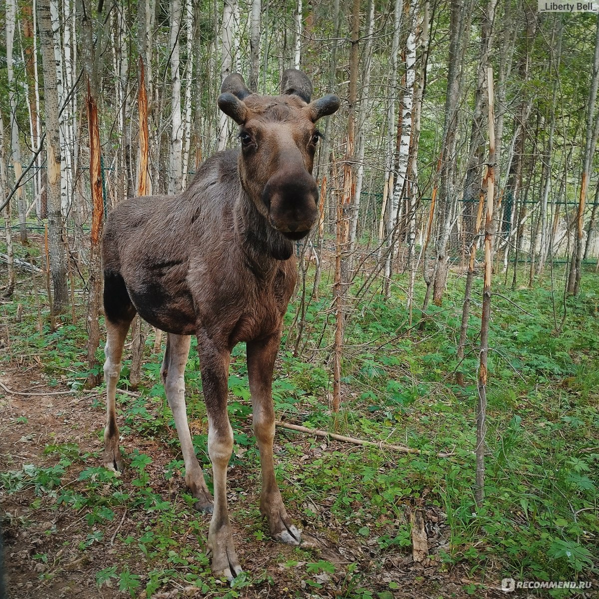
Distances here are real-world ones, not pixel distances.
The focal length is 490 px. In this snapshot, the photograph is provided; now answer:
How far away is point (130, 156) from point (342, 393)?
4.48 meters

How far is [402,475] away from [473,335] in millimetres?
4179

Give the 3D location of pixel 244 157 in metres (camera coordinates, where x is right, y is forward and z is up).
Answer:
(-0.37, 3.26, 0.94)

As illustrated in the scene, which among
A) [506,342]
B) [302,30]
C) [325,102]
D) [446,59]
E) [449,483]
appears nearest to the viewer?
[325,102]

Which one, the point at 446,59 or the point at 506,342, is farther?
the point at 446,59

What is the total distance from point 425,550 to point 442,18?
663 inches

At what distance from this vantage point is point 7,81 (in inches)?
518

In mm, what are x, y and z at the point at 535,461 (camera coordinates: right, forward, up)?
(2246, 4648, -1542)

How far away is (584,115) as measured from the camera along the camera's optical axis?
56.3ft

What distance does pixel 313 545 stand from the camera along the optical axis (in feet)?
12.2

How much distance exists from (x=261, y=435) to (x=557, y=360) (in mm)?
5745

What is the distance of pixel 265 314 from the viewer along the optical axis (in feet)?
11.8

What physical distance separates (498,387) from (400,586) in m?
3.89

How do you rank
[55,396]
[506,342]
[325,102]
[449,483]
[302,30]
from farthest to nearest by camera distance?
[302,30]
[506,342]
[55,396]
[449,483]
[325,102]

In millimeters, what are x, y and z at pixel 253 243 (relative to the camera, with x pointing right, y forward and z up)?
(-326, 3443, 396)

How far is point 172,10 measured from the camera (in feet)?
25.8

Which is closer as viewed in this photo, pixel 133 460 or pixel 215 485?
pixel 215 485

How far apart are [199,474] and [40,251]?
13.0m

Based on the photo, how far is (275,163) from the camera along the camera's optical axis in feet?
9.66

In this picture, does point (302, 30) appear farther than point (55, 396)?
Yes

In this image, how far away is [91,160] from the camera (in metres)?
5.80

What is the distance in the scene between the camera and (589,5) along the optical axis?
14.1m

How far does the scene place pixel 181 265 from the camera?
3906mm
